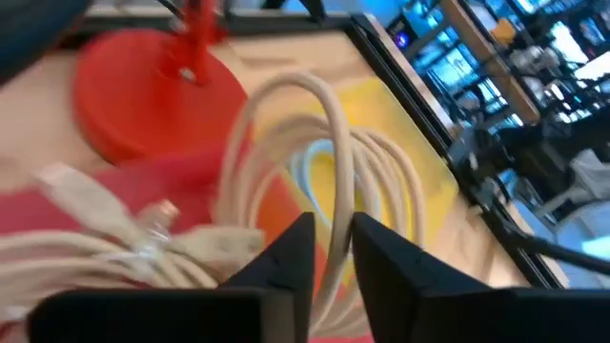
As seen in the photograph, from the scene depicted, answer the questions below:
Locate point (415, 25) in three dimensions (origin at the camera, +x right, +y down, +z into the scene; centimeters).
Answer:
(79.2, -109.4, 224.5)

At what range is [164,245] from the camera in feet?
0.49

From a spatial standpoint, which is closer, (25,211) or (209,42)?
(25,211)

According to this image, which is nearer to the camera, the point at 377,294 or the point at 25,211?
the point at 377,294

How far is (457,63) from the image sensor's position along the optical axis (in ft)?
8.68

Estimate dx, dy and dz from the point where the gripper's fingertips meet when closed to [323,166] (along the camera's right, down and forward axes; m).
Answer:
(0.010, -0.029, 0.259)

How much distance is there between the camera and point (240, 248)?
0.17 m

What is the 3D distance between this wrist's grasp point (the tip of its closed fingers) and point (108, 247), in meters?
0.11

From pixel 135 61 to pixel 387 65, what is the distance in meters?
0.47

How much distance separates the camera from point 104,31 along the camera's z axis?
0.852 ft

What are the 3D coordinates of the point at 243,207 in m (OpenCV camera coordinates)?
(-0.036, 0.019, 0.178)

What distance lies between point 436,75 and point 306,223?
302.4 cm

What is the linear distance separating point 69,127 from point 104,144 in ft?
0.11

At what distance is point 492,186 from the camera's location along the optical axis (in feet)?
1.90

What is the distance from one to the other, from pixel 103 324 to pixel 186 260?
0.418ft

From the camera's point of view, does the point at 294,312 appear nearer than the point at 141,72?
Yes

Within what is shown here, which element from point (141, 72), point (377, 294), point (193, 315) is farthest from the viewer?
point (141, 72)

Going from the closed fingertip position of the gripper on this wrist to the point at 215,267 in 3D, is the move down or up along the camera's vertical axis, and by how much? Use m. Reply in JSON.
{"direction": "down", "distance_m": 0.030}

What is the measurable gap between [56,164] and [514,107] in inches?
74.44

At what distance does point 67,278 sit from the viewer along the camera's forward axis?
0.14m

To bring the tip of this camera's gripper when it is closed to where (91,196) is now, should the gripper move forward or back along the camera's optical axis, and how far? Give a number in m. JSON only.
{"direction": "forward", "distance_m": 0.032}

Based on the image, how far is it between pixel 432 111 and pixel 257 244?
0.57 meters

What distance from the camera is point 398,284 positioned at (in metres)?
0.07

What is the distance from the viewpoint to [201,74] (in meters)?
0.23

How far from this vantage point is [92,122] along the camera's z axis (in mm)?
215

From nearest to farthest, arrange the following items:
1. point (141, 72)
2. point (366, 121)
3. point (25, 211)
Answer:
point (25, 211)
point (141, 72)
point (366, 121)

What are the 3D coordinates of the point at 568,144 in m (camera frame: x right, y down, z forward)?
(0.387, -0.045, 0.452)
